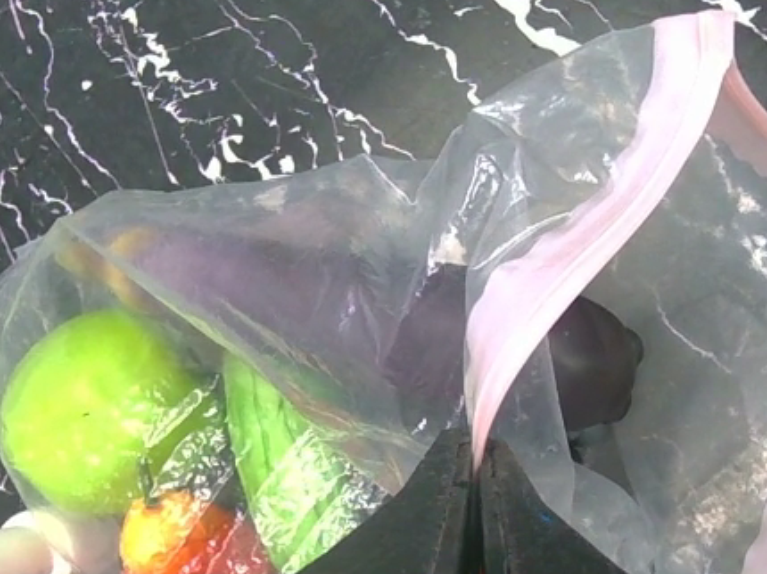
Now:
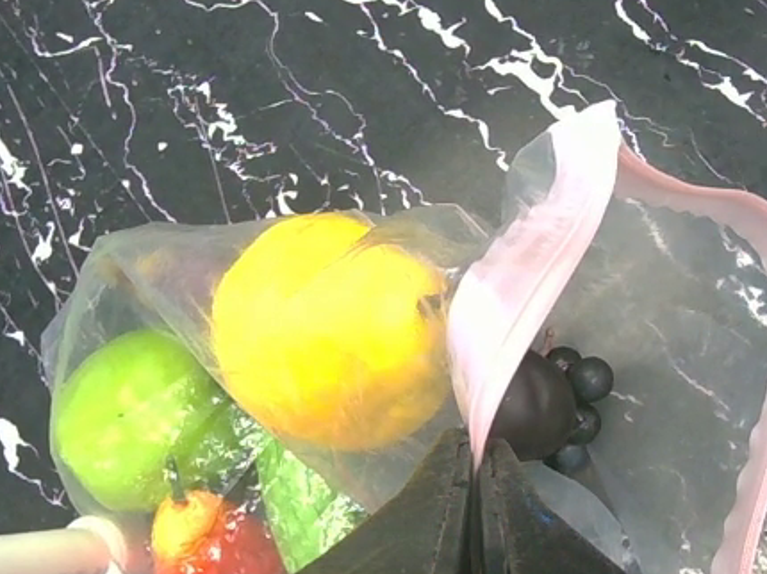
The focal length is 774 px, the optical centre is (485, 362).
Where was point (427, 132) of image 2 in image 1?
[387, 63]
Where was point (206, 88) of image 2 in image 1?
[132, 15]
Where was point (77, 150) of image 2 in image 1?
out of view
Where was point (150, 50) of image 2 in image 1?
out of view
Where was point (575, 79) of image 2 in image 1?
out of view
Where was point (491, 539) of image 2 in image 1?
on the gripper
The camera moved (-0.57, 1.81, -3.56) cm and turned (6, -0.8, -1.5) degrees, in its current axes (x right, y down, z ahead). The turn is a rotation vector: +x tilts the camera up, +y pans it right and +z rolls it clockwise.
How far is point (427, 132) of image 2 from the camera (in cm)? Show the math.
Match in image 1: (387, 63)
Lens distortion: small
Without the rotation = (387, 63) rotated by (-6, 0.8, 1.5) degrees = (408, 151)
Shift in x = 408 - 427 = -19 px
Pixels from centre = 408 - 485 = -77 px
Depth = (focal length * move right - pixels from centre * move ahead) / shift = (774 * (-0.57) - (-77) * (-3.56)) / (-19) = (-441.18 - 274.12) / (-19) = -715.3 / (-19) = 37.6 cm
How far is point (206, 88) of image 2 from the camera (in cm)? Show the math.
Match in image 1: (132, 15)
Lens distortion: small
Without the rotation = (132, 15) rotated by (-6, 0.8, 1.5) degrees = (167, 102)
Shift in x = 167 - 206 = -39 px
Pixels from centre = 167 - 485 = -318 px
Depth = (focal length * move right - pixels from centre * move ahead) / shift = (774 * (-0.57) - (-318) * (-3.56)) / (-39) = (-441.18 - 1132.08) / (-39) = -1573.26 / (-39) = 40.3 cm
